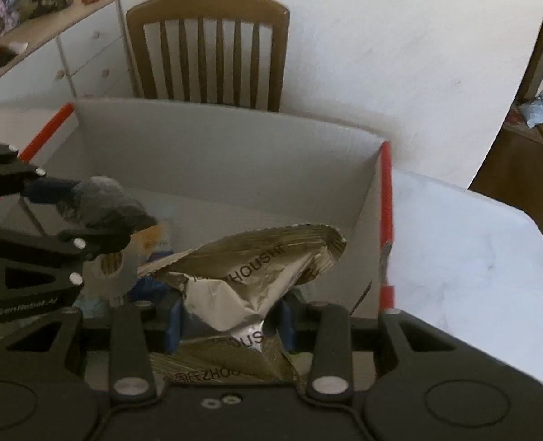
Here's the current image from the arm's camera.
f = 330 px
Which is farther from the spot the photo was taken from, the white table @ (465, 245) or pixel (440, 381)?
white table @ (465, 245)
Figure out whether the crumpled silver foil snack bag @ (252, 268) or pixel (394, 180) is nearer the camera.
crumpled silver foil snack bag @ (252, 268)
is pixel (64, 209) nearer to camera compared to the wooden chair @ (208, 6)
yes
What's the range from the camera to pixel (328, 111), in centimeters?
106.0
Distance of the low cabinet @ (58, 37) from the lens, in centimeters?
64.4
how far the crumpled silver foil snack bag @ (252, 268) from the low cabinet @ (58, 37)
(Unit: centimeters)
88.8
